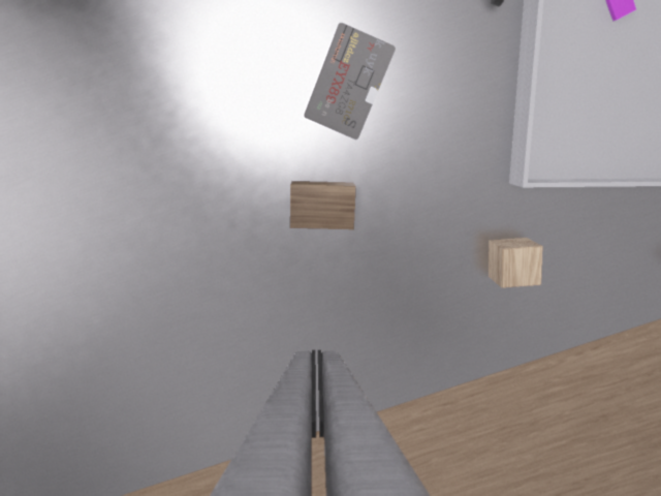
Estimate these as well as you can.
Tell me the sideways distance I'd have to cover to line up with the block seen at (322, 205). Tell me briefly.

Just about 0.7 cm right.

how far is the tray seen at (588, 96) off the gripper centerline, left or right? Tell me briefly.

24.5 cm right.

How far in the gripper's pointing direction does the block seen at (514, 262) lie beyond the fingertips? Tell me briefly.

28.3 cm ahead.

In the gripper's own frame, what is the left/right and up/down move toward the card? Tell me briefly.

The offset is 3.1 cm right and 10.1 cm up.

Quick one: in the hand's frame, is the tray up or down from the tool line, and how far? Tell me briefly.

You need 8.8 cm up.

